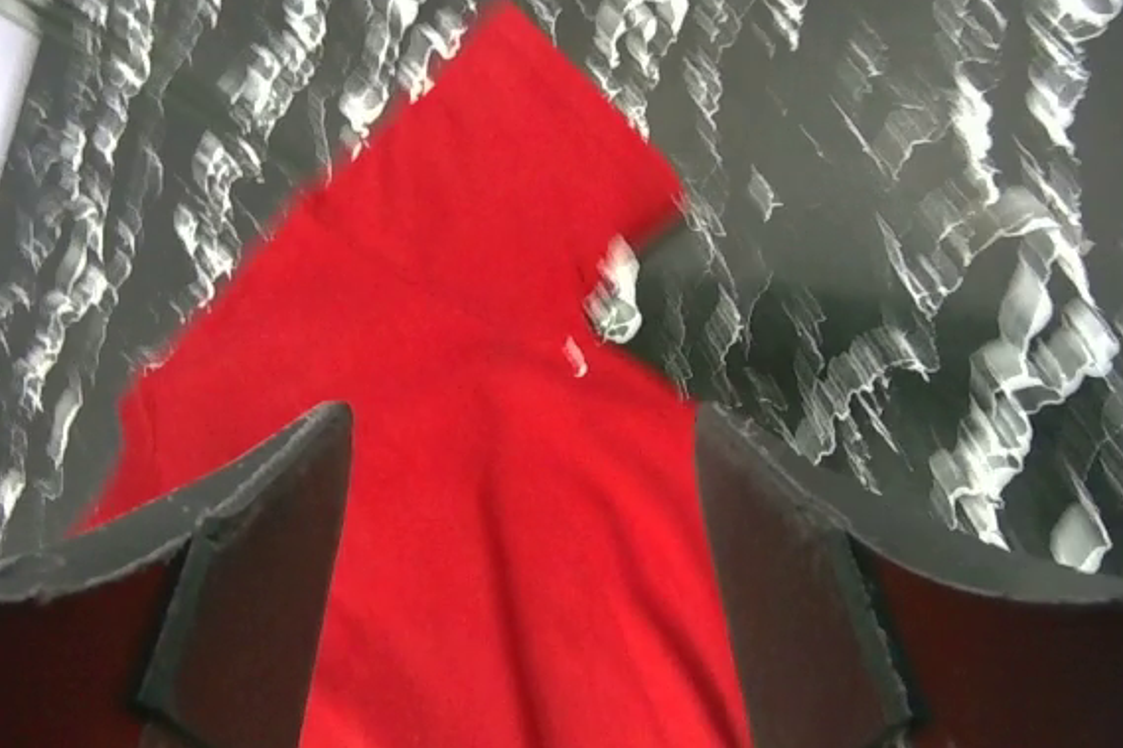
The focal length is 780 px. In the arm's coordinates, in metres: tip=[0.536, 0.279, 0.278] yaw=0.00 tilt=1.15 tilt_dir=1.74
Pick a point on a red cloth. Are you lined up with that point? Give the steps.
Red cloth: pixel (527, 630)
Going straight down, the gripper lands at: (709, 478)
Gap right in the image ≈ -0.097 m
Gap up in the image ≈ -0.076 m
Image right, in the arm's axes = (cos(yaw), sin(yaw)) = (cos(0.00), sin(0.00)) = (1.000, 0.000)
Image up, in the arm's axes = (-sin(yaw), cos(yaw)) = (0.000, 1.000)
Move = gap right * image right + gap up * image up = -0.097 * (1.000, 0.000) + (-0.076) * (0.000, 1.000) = (-0.097, -0.076) m
Target = tip + move = (0.536, 0.279) + (-0.097, -0.076) = (0.439, 0.203) m
Distance to move = sqrt((-0.097)^2 + (-0.076)^2) = 0.123 m
Lined up (within 0.02 m)? 0.123 >= 0.02, so no
